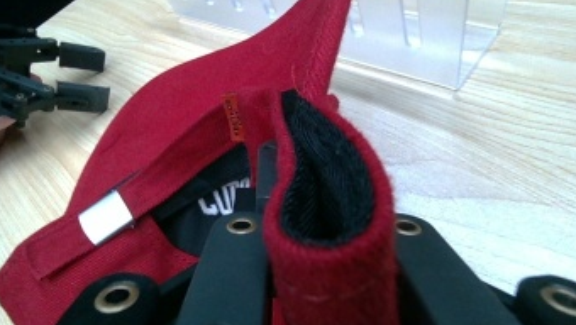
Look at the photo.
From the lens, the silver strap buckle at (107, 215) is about 8.3 in away.
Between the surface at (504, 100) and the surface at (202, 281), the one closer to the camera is the surface at (202, 281).
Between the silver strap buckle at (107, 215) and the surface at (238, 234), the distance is 6.4 in.
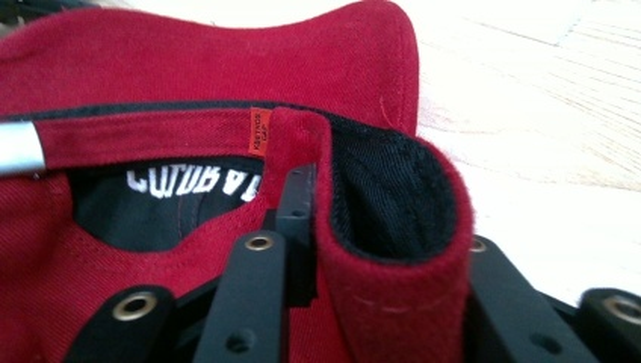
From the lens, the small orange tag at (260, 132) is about 4.9 in away.
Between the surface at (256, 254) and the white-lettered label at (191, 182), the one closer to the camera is the surface at (256, 254).
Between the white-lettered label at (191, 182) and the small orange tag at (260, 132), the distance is 1.5 in.
